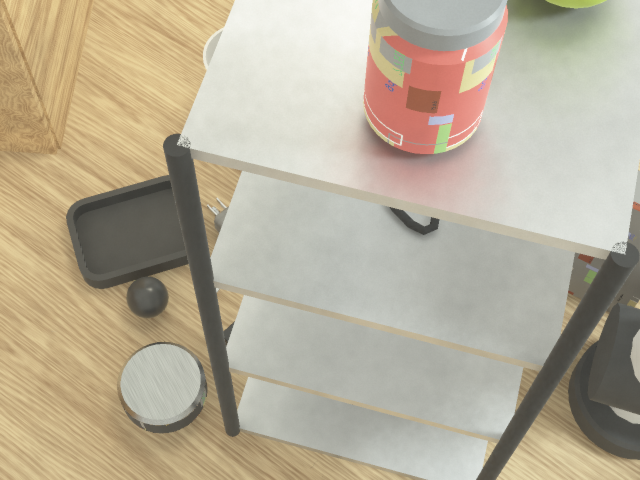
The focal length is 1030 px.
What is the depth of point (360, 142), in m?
0.557
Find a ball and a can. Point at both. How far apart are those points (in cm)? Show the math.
Ball: pixel (147, 297), depth ≈ 102.6 cm
Can: pixel (162, 387), depth ≈ 98.9 cm
Gap across the image ≈ 8.7 cm
Depth gap = 102.6 − 98.9 = 3.7 cm
Total distance = √(gap across the image² + depth gap²) = √(8.7² + 3.7²) = 9.5 cm
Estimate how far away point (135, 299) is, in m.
1.028
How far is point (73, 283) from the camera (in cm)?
107.7
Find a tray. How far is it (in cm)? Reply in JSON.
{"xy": [127, 233], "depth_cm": 110.2}
